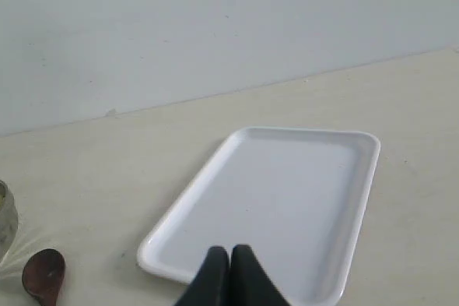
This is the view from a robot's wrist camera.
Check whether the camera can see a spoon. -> Yes.
